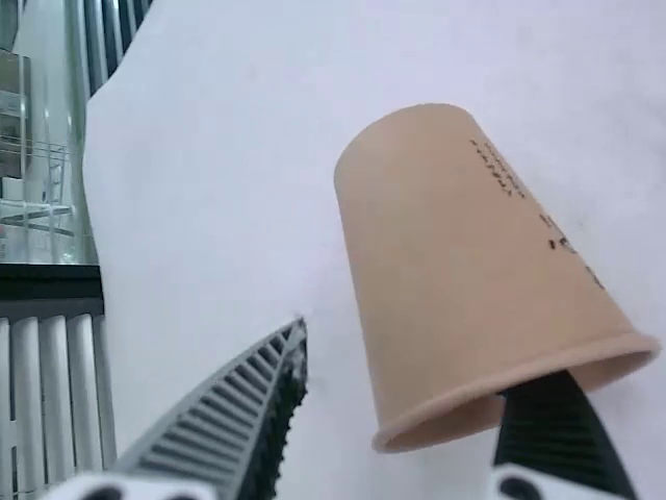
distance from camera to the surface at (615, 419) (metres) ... 0.14
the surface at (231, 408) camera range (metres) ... 0.09
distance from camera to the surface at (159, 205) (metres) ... 0.38
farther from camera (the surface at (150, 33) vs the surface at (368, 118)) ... surface at (150, 33)
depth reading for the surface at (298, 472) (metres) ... 0.24
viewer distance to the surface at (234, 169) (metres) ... 0.29
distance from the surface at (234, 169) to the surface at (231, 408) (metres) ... 0.22
